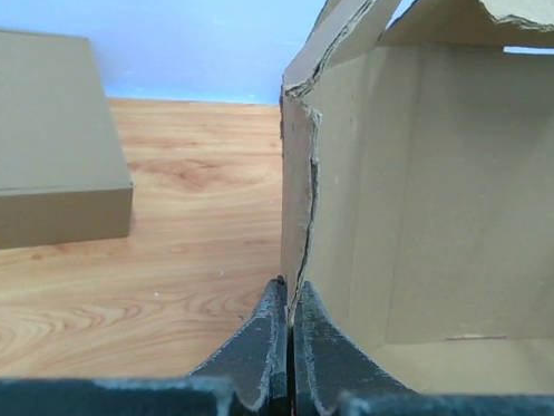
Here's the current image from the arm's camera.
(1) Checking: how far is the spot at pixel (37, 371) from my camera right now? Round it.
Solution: 33 cm
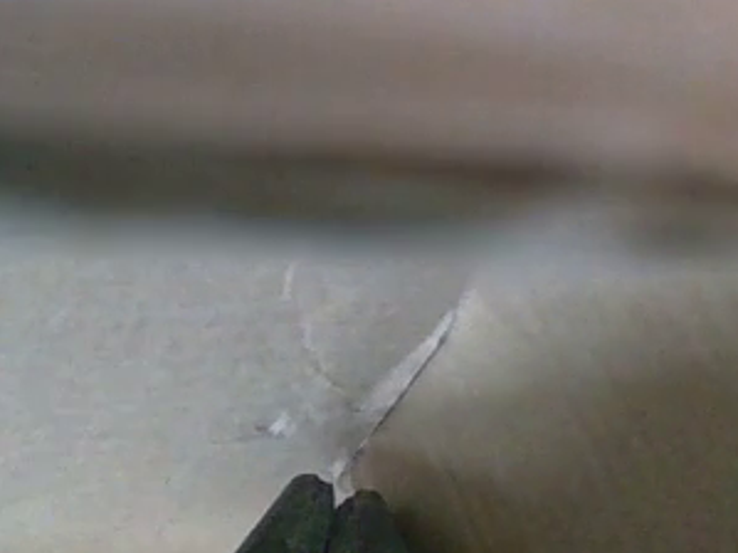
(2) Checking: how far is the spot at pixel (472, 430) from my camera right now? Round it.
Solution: 12 cm
